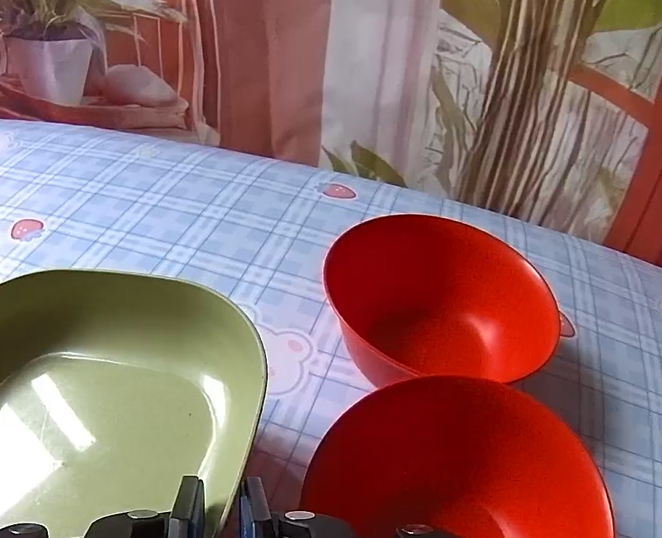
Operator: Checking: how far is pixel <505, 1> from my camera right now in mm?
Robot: Approximately 382 millimeters
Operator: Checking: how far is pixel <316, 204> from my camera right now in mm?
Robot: Approximately 387 millimeters
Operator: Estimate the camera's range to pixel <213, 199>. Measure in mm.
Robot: Approximately 380 millimeters
